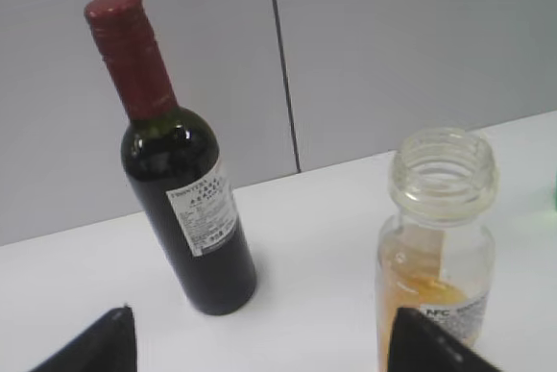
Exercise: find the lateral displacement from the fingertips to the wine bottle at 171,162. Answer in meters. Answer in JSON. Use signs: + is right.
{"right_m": -0.049}
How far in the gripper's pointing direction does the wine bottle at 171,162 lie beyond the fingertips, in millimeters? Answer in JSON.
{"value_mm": 159}
